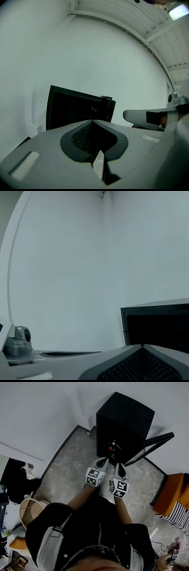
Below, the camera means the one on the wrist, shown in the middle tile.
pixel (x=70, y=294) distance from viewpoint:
101.0 centimetres
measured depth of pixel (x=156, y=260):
67.3 centimetres
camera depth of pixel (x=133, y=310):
38.5 centimetres
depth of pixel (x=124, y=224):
99.3 centimetres
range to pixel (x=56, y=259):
102.2 centimetres
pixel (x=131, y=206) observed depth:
92.3 centimetres
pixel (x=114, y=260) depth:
108.3 centimetres
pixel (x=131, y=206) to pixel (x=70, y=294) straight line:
105.2 centimetres
